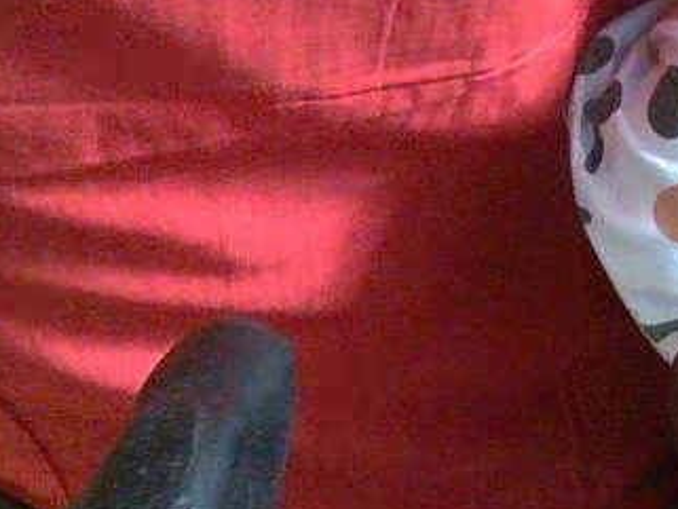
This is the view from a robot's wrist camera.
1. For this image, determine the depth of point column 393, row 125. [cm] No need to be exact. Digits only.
23
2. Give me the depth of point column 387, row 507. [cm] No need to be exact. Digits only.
40
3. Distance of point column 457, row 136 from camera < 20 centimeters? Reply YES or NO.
NO
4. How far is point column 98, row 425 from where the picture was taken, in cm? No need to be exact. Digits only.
28
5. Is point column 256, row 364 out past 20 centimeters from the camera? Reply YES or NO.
NO
